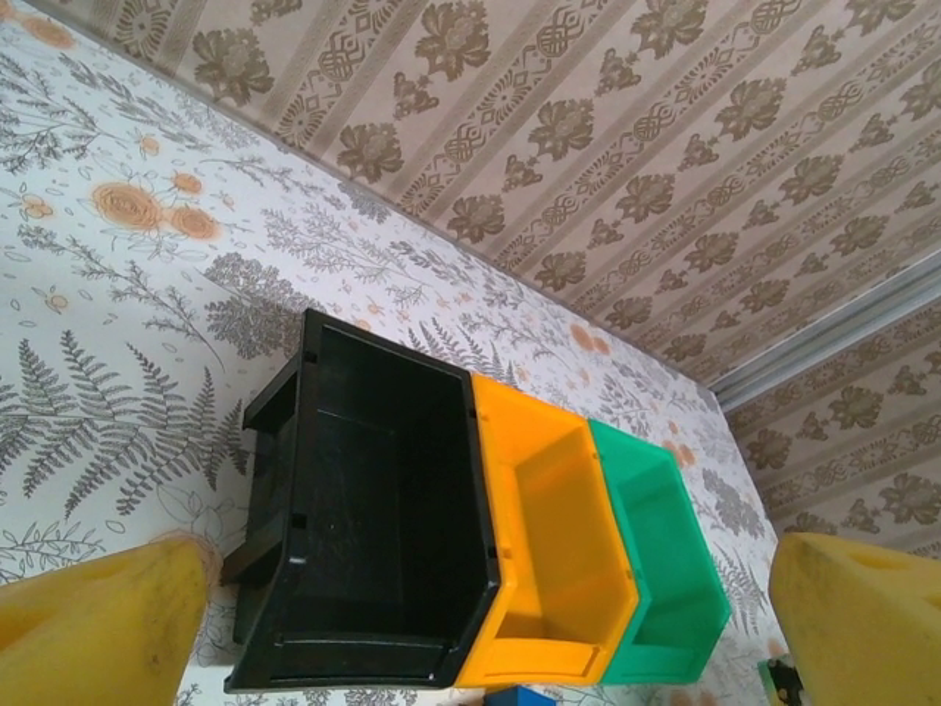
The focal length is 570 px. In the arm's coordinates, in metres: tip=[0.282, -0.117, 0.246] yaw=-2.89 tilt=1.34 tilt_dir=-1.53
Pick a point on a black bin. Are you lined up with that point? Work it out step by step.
Black bin: at (368, 515)
Spot straight below the gripper: below the image
Error right in the image: about 0.097 m
Error up in the image: about 0.148 m
Image right, in the arm's axes = (cos(yaw), sin(yaw)) = (cos(-2.89), sin(-2.89)) = (-0.969, -0.249)
Image up, in the arm's axes = (-sin(yaw), cos(yaw)) = (0.249, -0.969)
Move = error right * image right + error up * image up = 0.097 * (-0.969, -0.249) + 0.148 * (0.249, -0.969) = (-0.057, -0.168) m
New position = tip + move = (0.282, -0.117) + (-0.057, -0.168) = (0.225, -0.285) m
Distance to move = sqrt((-0.057)^2 + (-0.168)^2) = 0.177 m
Lined up (within 0.02 m)? 0.177 >= 0.02, so no
